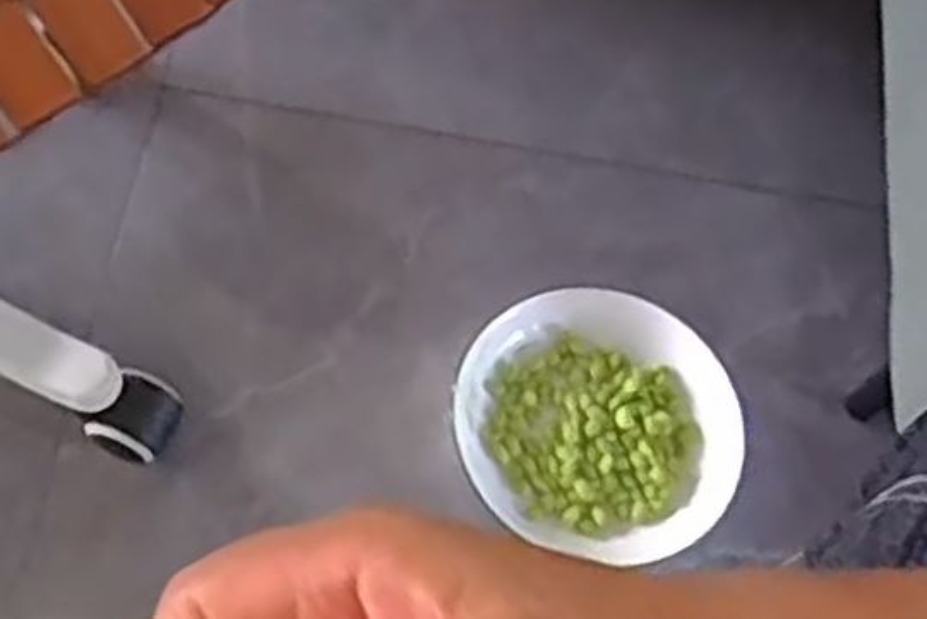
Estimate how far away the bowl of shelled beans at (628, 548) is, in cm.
74.6
